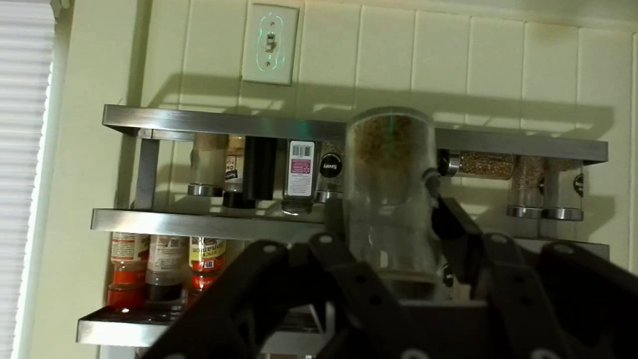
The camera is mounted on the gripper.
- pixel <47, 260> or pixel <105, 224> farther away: pixel <47, 260>
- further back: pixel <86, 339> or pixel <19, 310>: pixel <19, 310>
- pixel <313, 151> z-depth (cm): 45.5
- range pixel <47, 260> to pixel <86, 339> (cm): 14.8
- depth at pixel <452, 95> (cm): 53.1
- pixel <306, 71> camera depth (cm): 52.5
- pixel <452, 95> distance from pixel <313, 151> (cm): 23.1
